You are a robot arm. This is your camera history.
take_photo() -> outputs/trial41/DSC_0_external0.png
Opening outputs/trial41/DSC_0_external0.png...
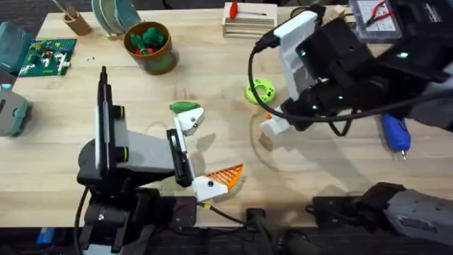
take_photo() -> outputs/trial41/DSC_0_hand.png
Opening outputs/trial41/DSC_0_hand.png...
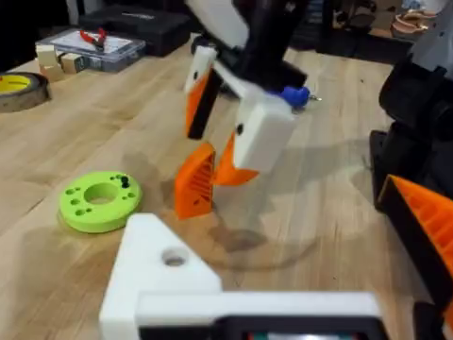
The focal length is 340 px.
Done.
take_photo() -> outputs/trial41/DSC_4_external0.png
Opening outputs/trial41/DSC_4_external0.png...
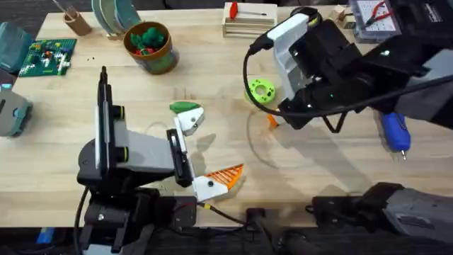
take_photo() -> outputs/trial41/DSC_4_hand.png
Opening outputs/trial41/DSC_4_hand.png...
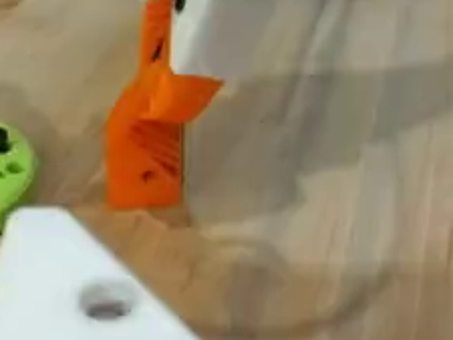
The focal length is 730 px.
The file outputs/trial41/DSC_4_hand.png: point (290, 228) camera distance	0.398 m
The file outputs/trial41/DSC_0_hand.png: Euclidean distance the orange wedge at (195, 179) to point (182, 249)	0.222 m
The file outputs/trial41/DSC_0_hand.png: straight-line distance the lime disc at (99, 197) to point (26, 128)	0.214 m
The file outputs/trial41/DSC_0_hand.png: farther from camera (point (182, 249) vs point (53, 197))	Point (53, 197)
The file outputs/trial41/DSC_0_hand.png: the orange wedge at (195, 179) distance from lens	0.359 m
